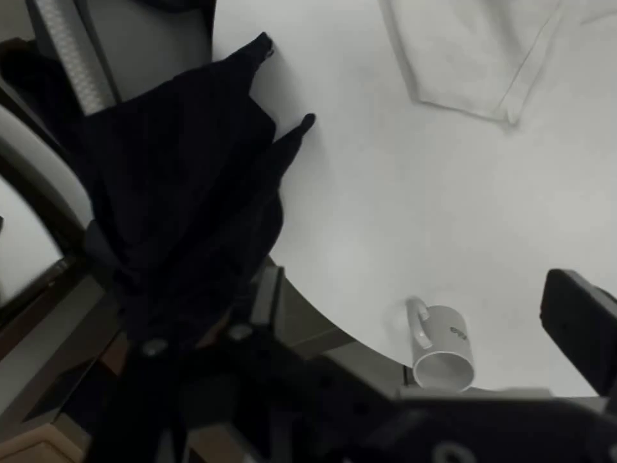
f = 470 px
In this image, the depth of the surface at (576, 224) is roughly 58.2 cm.
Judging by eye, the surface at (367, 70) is 54.6 cm from the camera.
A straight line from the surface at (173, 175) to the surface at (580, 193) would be 48.9 cm long.
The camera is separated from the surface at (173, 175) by 30.9 cm.
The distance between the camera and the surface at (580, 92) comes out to 51.1 cm.
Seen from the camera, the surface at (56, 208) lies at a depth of 108.2 cm.
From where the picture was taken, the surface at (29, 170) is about 107.1 cm away.
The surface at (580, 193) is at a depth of 56.3 cm.
